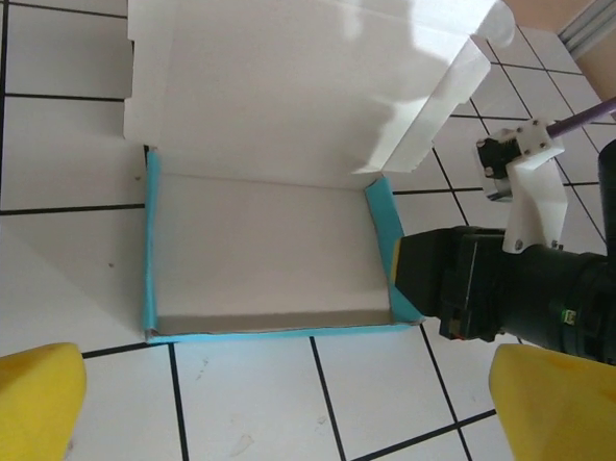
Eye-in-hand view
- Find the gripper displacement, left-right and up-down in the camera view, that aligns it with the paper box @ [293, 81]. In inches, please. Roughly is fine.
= right: 0, up: 1
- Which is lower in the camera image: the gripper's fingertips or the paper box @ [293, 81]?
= the gripper's fingertips
